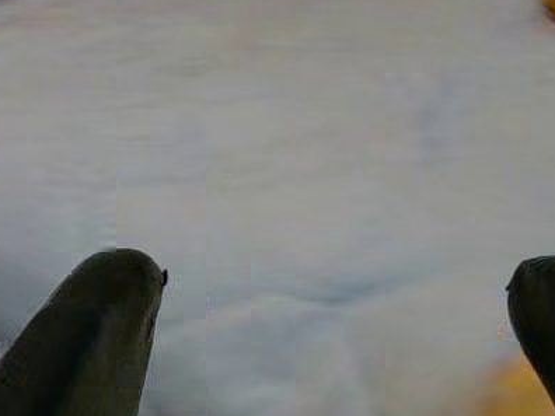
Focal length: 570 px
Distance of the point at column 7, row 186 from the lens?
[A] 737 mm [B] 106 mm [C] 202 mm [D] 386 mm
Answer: D
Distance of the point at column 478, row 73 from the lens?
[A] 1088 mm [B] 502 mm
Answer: B
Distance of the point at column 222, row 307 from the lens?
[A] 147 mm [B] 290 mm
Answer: B
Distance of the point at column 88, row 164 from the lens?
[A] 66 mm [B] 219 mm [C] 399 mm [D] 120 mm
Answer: C
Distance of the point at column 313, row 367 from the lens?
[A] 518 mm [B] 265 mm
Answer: B
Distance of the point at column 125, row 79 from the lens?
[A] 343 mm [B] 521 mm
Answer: B
